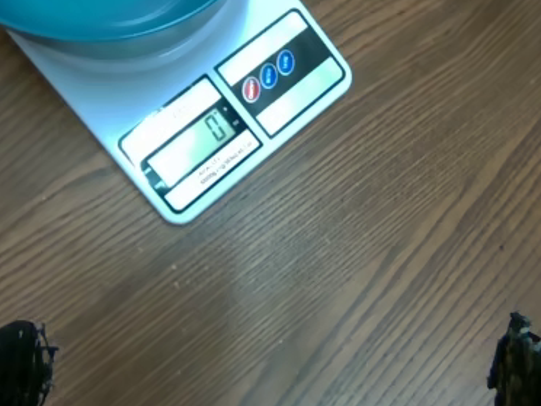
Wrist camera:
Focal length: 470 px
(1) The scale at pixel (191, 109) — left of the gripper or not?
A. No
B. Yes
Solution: B.
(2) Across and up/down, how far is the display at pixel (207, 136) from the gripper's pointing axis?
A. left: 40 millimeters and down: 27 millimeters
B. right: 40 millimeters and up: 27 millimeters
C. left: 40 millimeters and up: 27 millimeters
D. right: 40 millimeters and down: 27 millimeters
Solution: A.
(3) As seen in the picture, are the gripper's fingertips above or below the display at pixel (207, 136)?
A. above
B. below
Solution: B.
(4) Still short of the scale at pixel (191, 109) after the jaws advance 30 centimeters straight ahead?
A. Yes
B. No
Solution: B.
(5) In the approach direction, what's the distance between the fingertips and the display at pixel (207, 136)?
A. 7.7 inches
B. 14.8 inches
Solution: A.
